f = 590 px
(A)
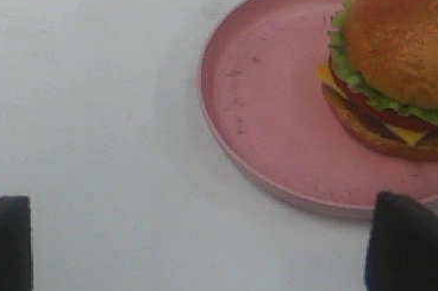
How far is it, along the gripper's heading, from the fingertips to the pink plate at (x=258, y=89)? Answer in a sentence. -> Looking down the gripper's axis, the fingertips are behind the pink plate at (x=258, y=89) by 31.0 cm.
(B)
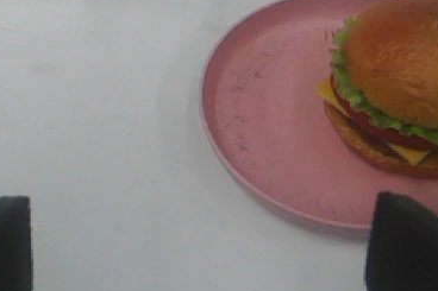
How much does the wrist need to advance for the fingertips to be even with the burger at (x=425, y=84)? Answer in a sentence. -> Ignoring sideways offset, the burger at (x=425, y=84) is ahead of the fingertips along the tool axis by 21.7 cm.
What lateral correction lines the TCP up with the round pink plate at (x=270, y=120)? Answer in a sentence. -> The lateral offset of the round pink plate at (x=270, y=120) from the gripper fingertips is 5.9 cm to the right.
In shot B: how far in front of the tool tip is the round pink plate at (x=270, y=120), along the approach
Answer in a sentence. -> The round pink plate at (x=270, y=120) lies ahead of the gripper tips, along the gripper axis, by 29.3 cm.
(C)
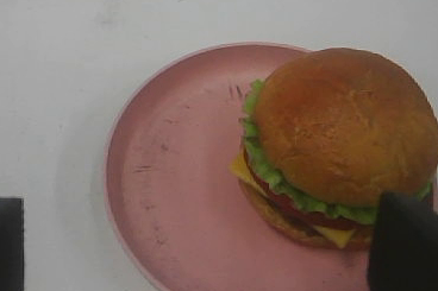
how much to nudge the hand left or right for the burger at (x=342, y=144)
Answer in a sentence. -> The sideways correction needed to align the end effector with the burger at (x=342, y=144) is 7.5 cm to the right.
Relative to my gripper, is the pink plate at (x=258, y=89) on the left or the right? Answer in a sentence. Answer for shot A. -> The side of the gripper that the pink plate at (x=258, y=89) is on is the right.
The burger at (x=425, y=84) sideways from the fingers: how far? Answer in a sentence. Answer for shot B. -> Laterally, the burger at (x=425, y=84) lies away from the gripper tips by 13.5 cm to the right.
